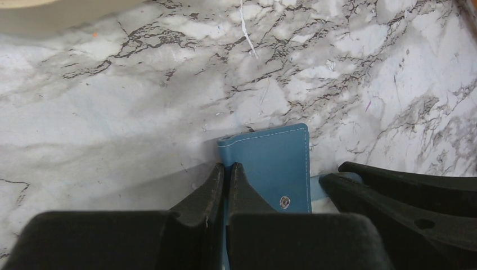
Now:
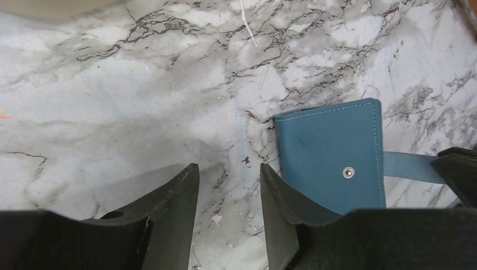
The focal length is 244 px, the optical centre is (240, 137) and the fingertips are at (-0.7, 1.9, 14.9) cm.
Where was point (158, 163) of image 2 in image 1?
[152, 184]
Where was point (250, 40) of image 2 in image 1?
[250, 52]
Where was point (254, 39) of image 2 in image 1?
[255, 51]
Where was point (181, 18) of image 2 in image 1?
[177, 31]
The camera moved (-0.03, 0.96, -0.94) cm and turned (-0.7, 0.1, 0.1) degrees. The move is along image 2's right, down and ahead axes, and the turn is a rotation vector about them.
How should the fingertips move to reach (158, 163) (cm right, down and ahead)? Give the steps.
Match in image 1: (152, 184)
Lens distortion: small
Without the rotation = (152, 184) rotated by (0.7, -0.1, -0.1) degrees = (152, 181)
Parallax in y = 181 - 163 = 18 px
Pixels from centre = 181 - 137 = 44 px
Depth = (focal length * move down - pixels from centre * move ahead) / parallax = (244 * 0.96 - 44 * (-0.94)) / 18 = (234.24 - (-41.36)) / 18 = 275.6 / 18 = 15.3 cm
Right of the camera = (x - centre x) * depth / focal length = (158 - 240) * 15.3 / 244 = -5.1 cm
Down from the camera = (y - centre y) * depth / focal length = (163 - 137) * 15.3 / 244 = 1.6 cm
Offset = (right, down, depth) - fingertips = (-5.1, 1.6, 15.3) - (-0.7, 1.9, 14.9) = (-4.4, -0.3, 0.4) cm
Between the fingers? maybe
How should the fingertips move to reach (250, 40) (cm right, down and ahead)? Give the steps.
Match in image 1: (250, 52)
Lens distortion: small
Without the rotation = (250, 52) rotated by (0.7, -0.1, -0.1) degrees = (249, 49)
Parallax in y = 49 - 40 = 9 px, too small to triangulate
Depth by eye ~ 16.6 cm
Right of the camera = (x - centre x) * depth / focal length = (250 - 240) * 16.6 / 244 = 0.7 cm
Down from the camera = (y - centre y) * depth / focal length = (40 - 137) * 16.6 / 244 = -6.6 cm
Offset = (right, down, depth) - fingertips = (0.7, -6.6, 16.6) - (-0.7, 1.9, 14.9) = (1.4, -8.5, 1.7) cm
Between the fingers? no
